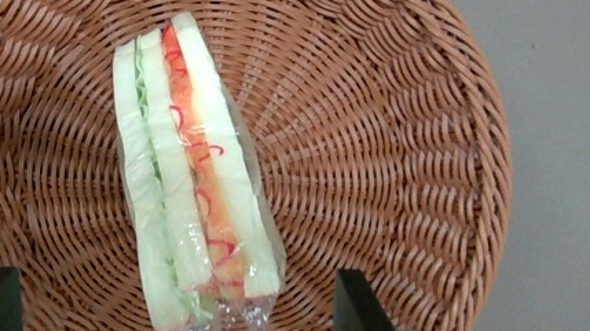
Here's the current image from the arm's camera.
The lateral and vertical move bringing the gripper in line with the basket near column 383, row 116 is 10.4 centimetres right and 2.4 centimetres up.
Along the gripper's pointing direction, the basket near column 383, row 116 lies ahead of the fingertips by 14.1 centimetres.
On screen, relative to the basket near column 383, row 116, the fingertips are lower.
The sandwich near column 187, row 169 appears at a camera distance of 21.4 centimetres.
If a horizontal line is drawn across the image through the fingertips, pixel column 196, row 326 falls below it.
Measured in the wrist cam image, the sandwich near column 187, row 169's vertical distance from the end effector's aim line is 1.9 centimetres up.
